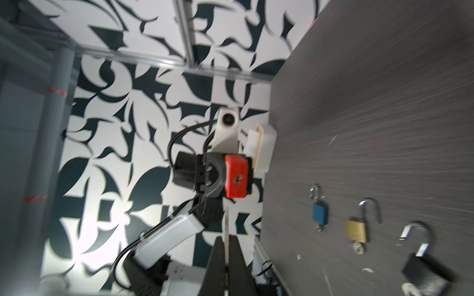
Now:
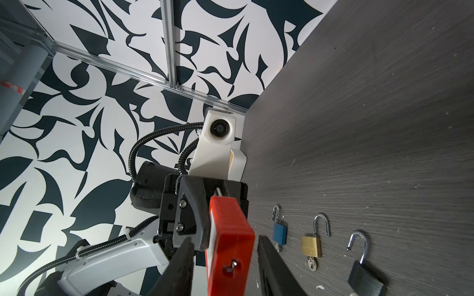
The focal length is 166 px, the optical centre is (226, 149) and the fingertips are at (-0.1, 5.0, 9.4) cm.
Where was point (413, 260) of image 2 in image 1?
out of view
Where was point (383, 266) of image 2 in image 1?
[450, 262]
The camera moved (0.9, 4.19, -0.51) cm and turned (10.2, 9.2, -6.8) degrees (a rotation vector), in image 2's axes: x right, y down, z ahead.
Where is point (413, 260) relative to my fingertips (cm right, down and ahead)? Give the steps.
Same point in image 1: out of view, so can't triangulate
Depth ≈ 16.1 cm
Right of the camera ≈ 18.2 cm
Down from the camera ≈ 10.0 cm
From the fingertips = (right, down, depth) - fingertips = (18.2, 10.0, 16.1) - (-0.1, 5.0, 9.4) = (18.3, 5.0, 6.7) cm
Would closing now pinch that exact spot? no
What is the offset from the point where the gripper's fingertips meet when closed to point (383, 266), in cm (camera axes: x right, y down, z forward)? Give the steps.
Same point in image 1: (450, 262)
Lens distortion: small
With the camera's turn undone = (450, 262) rotated by (-10.2, -9.2, 6.8) degrees = (398, 309)
Disparity in y = 309 - 266 = 43 px
Pixels from centre = 309 - 149 = 160 px
Depth = (focal length × move down - pixels from centre × move ahead) / disparity = (166 × 4.19 - 160 × (-0.51)) / 43 = (695.54 - (-81.6)) / 43 = 777.14 / 43 = 18.1 cm
Right of the camera ≈ 17.2 cm
Down from the camera ≈ 11.9 cm
From the fingertips = (right, down, depth) - fingertips = (17.2, 11.9, 18.1) - (-0.1, 5.0, 9.4) = (17.3, 6.9, 8.7) cm
Would closing now pinch that exact spot? no
